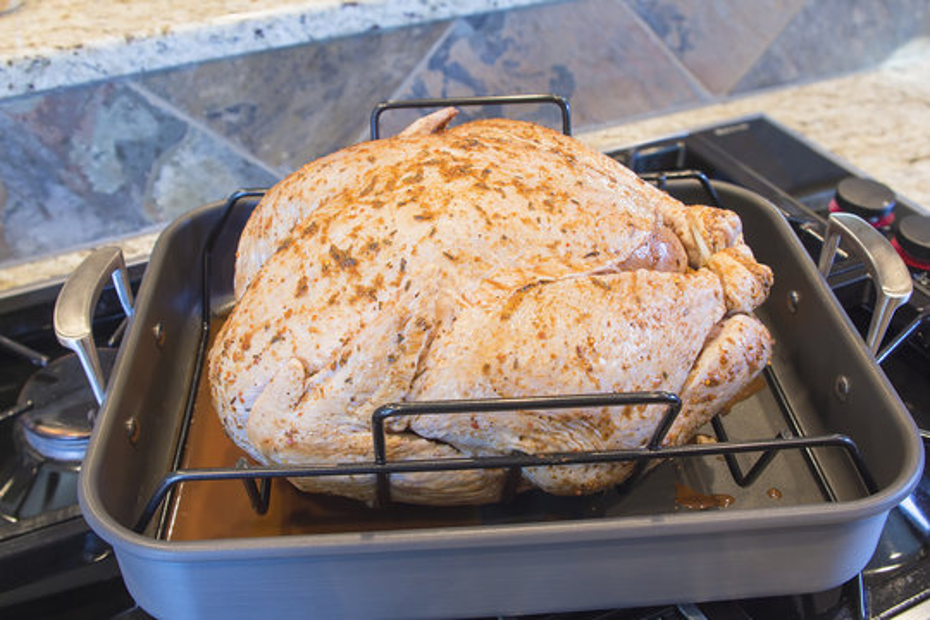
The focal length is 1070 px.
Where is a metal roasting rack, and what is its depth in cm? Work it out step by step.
Location: (502, 405)
Edges: (192, 384), (853, 441)
Size in pixels = √((853 − 192)² + (441 − 384)²) = 663 px
Actual size ≈ 35.5 cm
Distance from the camera = focal length × actual size / size in pixels = 1070 × 35.5 / 663 = 57.3 cm
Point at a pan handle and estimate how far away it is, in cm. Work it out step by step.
Location: (85, 307)
Edges: (97, 402), (100, 248)
Size in pixels = √((100 − 97)² + (402 − 248)²) = 154 px
Actual size ≈ 9.1 cm
Distance from the camera = focal length × actual size / size in pixels = 1070 × 9.1 / 154 = 63.2 cm
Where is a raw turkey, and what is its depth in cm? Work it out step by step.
Location: (477, 307)
Edges: (219, 333), (767, 291)
Size in pixels = √((767 − 219)² + (333 − 291)²) = 550 px
Actual size ≈ 31.2 cm
Distance from the camera = focal length × actual size / size in pixels = 1070 × 31.2 / 550 = 60.7 cm
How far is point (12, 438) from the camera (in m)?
0.73
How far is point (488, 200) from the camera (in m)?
0.62
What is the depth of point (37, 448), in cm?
71.9
